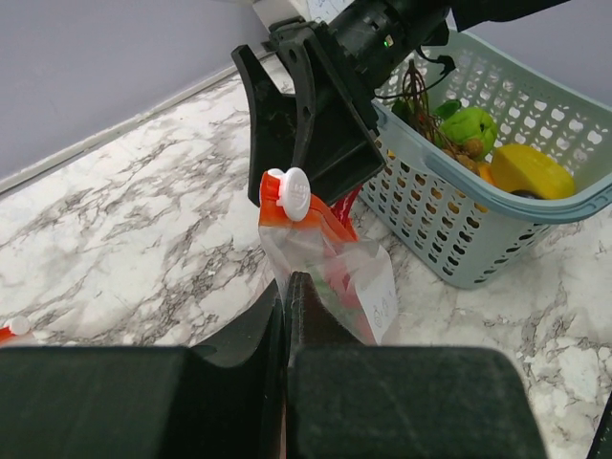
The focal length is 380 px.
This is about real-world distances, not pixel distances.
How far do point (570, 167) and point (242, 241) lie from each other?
387 mm

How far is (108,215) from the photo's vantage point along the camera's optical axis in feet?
1.62

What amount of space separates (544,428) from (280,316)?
371mm

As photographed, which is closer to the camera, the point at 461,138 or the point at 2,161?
the point at 461,138

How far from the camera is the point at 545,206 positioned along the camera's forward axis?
0.28m

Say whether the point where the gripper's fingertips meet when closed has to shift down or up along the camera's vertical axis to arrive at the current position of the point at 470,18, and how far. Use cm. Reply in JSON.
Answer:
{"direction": "up", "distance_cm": 16.0}

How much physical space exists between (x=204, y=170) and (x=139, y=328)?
0.24 metres

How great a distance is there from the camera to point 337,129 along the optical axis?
24.2 centimetres

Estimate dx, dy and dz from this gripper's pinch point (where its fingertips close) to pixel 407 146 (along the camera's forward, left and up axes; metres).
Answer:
(0.198, -0.098, 0.100)

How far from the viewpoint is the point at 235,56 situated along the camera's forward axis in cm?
28.0

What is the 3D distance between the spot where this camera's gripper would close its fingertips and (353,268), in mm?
40

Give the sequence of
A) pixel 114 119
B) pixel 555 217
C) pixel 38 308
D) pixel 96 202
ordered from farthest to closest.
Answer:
pixel 114 119, pixel 96 202, pixel 38 308, pixel 555 217

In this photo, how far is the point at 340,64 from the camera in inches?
8.63

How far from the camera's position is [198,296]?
42.4 cm

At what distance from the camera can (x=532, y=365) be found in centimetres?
38.1

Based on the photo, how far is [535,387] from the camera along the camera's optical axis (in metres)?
0.37

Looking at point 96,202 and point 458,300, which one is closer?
point 458,300

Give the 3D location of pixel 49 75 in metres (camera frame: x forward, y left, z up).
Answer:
(0.513, 0.360, 0.221)

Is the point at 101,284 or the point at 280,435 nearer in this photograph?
the point at 280,435

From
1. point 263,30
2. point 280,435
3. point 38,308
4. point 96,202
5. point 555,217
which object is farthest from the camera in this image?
point 263,30

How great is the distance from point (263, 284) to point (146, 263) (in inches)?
5.72

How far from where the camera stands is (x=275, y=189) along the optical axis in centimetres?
11.2

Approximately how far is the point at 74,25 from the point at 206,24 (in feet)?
0.71

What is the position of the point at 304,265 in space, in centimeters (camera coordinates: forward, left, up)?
(14.1, 0.2, -1.2)

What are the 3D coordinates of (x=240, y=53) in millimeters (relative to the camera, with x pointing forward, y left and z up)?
(274, 51, 133)

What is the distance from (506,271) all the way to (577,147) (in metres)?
0.15

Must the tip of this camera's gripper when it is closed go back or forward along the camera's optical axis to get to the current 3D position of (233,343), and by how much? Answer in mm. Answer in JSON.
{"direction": "back", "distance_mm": 70}
